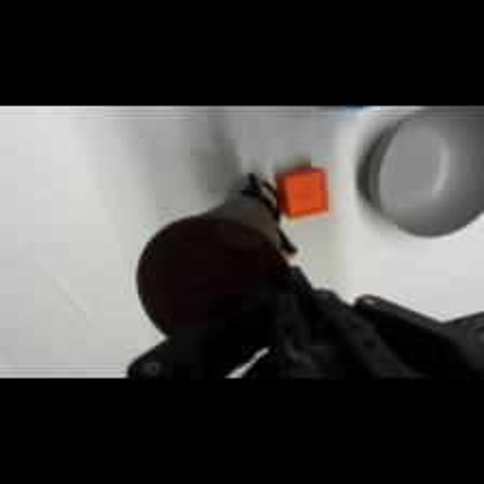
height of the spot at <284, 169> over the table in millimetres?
Its height is 0 mm.
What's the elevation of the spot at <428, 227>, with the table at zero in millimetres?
Its height is 47 mm.
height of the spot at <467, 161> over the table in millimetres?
It's 27 mm up.
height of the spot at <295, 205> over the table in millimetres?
Its height is 45 mm.
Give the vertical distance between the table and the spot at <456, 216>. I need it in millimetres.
It's 47 mm up.
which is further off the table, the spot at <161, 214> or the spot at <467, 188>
The spot at <467, 188> is higher.
